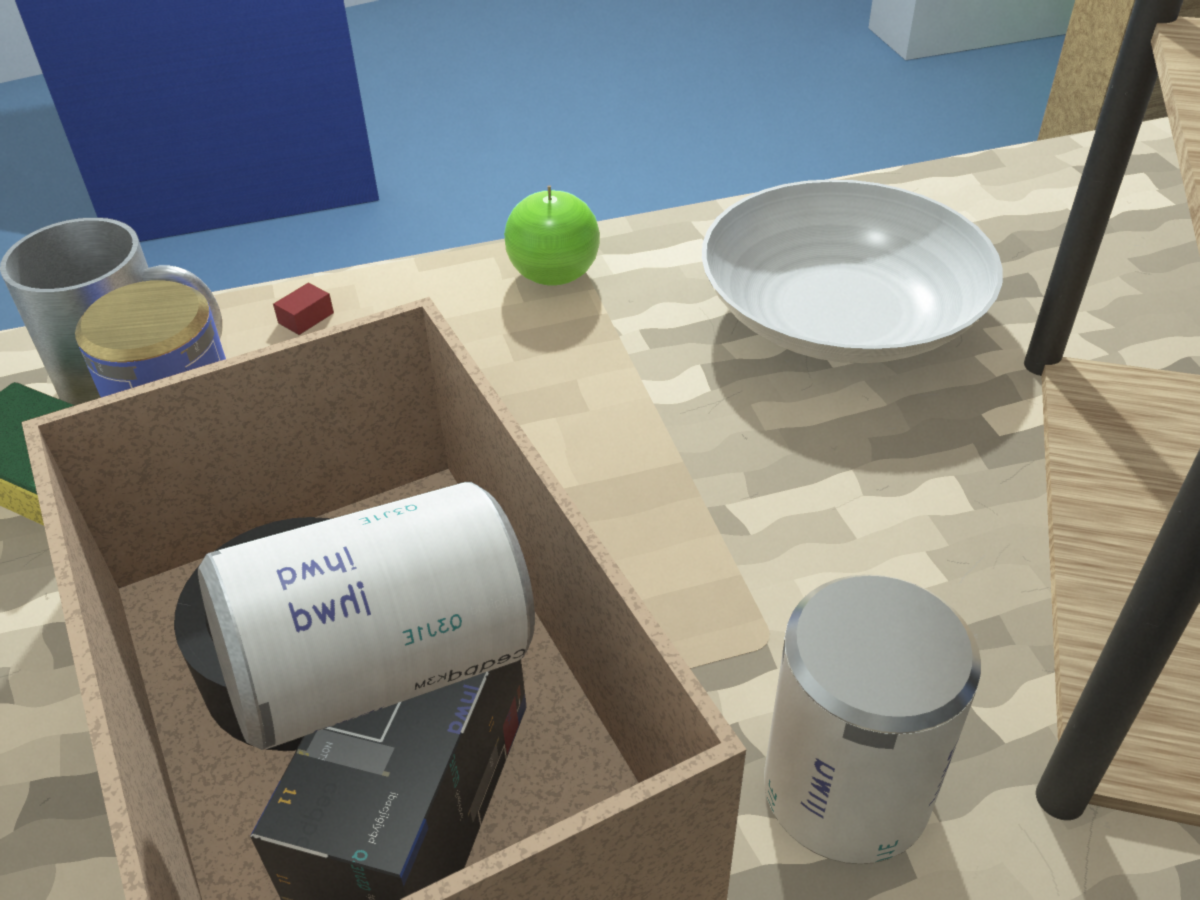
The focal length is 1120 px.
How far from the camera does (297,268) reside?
6.979 ft

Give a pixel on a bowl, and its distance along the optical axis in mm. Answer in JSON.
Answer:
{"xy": [851, 269], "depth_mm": 790}

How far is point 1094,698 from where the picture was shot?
440mm

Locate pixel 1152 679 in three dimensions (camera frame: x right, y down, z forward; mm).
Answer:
(207, 86, 421)

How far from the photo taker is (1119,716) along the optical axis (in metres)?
0.437

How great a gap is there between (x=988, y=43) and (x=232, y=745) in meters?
2.726

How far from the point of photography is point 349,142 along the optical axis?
2.191 meters

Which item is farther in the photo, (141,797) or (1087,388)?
(1087,388)

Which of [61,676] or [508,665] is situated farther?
[61,676]

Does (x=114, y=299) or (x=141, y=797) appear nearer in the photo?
(x=141, y=797)

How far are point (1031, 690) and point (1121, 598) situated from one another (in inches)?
2.94

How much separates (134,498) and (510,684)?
0.220 metres

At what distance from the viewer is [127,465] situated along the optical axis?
550 millimetres

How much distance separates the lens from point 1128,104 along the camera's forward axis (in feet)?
1.913

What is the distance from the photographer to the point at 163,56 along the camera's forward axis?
1.983m

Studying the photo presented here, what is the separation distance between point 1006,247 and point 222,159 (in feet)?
5.630

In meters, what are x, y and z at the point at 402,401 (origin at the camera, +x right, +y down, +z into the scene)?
(-0.107, -0.026, 0.608)

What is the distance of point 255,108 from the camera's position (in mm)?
2092
